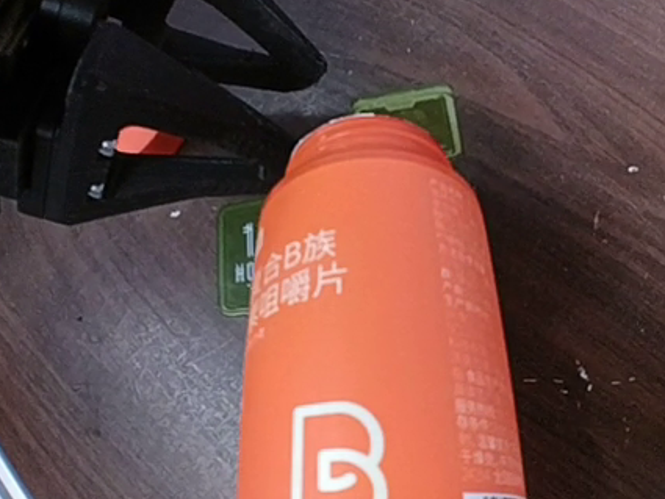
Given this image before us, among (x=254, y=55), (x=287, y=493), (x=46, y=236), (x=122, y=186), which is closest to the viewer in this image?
(x=287, y=493)

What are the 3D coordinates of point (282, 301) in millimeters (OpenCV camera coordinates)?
(-9, 9, 91)

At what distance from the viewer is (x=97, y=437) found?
0.676ft

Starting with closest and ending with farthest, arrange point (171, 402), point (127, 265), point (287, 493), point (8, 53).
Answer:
point (287, 493)
point (8, 53)
point (171, 402)
point (127, 265)

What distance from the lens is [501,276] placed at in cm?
17.4

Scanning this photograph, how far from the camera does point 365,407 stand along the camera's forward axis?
7.5cm

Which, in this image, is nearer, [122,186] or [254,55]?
[122,186]

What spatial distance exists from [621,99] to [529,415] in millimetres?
122

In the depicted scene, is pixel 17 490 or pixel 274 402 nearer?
pixel 274 402

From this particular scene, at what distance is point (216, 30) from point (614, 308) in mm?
210

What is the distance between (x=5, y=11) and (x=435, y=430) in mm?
122

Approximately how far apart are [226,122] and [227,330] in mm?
95

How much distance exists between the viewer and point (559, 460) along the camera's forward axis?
15.3 cm

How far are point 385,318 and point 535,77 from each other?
0.483ft

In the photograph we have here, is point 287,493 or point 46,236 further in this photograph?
point 46,236

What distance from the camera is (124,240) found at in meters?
0.224

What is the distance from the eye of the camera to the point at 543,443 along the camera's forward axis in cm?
15.6

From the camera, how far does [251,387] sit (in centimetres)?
8.9

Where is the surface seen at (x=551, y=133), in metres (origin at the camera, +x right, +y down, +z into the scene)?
(0.080, -0.043, 0.180)

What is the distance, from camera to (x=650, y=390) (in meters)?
0.149

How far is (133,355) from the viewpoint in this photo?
20.9 cm

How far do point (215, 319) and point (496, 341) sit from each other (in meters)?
0.133

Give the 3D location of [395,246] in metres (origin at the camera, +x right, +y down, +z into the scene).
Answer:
(0.011, -0.001, 0.090)
